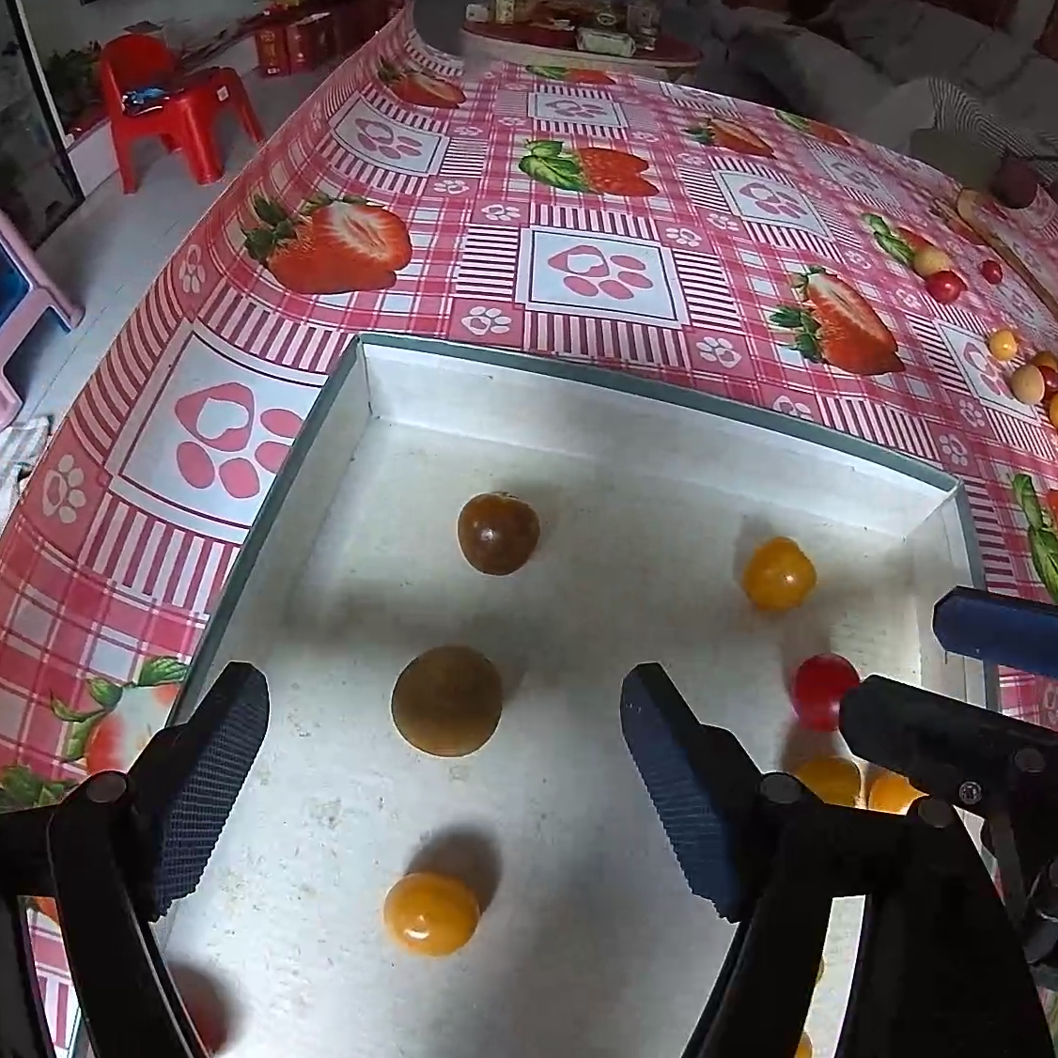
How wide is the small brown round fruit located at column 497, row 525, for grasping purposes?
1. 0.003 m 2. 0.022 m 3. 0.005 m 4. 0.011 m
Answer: 2.
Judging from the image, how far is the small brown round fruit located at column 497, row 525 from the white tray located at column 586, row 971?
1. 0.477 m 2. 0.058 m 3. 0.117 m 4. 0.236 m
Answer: 3.
